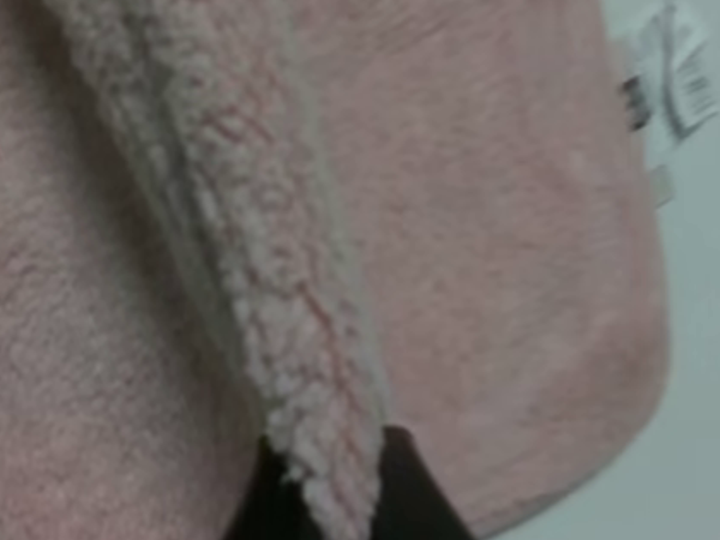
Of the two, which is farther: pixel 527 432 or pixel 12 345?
pixel 527 432

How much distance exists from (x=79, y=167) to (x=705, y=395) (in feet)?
0.483

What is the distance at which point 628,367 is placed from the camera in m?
0.221

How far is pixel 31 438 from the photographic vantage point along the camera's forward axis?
174 millimetres

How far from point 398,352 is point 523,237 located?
35 mm

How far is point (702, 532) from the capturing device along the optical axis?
239 mm

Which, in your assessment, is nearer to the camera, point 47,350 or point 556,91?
point 47,350

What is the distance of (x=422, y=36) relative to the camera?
0.197 metres

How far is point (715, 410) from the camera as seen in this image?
239mm

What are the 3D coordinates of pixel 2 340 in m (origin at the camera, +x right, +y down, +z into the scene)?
(-0.059, 0.012, 0.170)

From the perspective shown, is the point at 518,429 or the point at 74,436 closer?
the point at 74,436

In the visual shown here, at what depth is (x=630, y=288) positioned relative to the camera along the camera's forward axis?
0.219 meters

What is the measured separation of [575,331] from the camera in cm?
21.5

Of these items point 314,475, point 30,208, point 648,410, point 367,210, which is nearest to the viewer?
point 314,475

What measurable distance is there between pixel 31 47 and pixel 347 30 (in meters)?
0.058

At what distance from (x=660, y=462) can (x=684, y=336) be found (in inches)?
1.10

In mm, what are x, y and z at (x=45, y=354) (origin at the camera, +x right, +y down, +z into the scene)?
(-53, 14, 173)

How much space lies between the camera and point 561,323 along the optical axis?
21.4 cm

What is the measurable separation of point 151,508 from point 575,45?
0.121 metres

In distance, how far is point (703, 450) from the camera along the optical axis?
0.782 feet

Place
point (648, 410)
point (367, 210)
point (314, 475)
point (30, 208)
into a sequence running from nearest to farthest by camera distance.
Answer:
point (314, 475)
point (30, 208)
point (367, 210)
point (648, 410)

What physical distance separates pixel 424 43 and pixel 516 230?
41 mm

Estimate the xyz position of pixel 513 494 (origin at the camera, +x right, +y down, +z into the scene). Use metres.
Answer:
(0.031, 0.045, 0.215)
